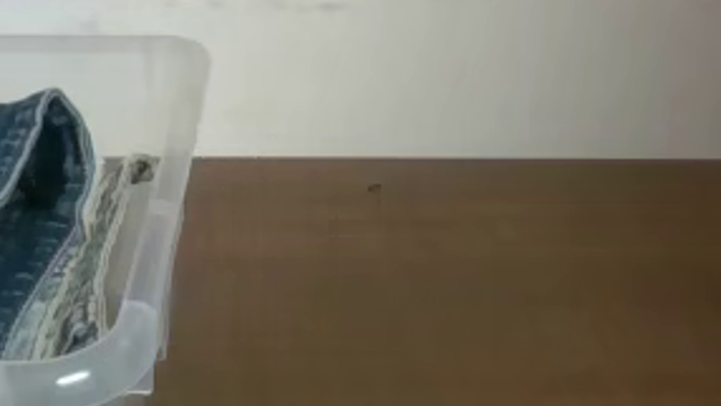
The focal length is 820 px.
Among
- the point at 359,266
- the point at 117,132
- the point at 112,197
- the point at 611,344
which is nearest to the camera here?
the point at 112,197

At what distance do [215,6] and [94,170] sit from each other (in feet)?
0.903

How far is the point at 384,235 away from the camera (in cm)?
53.5

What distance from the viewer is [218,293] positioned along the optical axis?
45.3 centimetres

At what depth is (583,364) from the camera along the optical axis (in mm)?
434

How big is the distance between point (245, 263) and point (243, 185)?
0.111m

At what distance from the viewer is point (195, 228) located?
1.698 ft

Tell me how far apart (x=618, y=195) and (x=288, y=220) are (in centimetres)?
23.8

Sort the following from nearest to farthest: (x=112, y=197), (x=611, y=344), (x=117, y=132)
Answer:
(x=112, y=197) < (x=117, y=132) < (x=611, y=344)

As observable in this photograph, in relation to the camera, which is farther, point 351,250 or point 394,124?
point 394,124

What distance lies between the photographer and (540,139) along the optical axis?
659 mm

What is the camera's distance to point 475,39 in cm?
61.6

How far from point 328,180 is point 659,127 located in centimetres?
25.3

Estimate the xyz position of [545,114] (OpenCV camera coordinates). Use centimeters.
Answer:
(13.2, -6.4, 65.1)

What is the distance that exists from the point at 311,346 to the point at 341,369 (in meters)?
0.023

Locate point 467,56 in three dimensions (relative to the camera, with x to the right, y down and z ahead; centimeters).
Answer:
(7.2, -10.4, 62.1)

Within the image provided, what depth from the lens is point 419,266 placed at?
1.659 ft

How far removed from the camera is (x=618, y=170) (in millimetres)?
660

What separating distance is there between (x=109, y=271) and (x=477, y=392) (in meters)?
0.198

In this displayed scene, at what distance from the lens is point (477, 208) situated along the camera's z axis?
0.581m

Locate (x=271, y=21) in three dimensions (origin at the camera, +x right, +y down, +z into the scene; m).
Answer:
(-0.065, -0.128, 0.587)

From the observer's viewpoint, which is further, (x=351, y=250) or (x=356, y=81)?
(x=356, y=81)

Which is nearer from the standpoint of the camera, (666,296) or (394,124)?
(666,296)
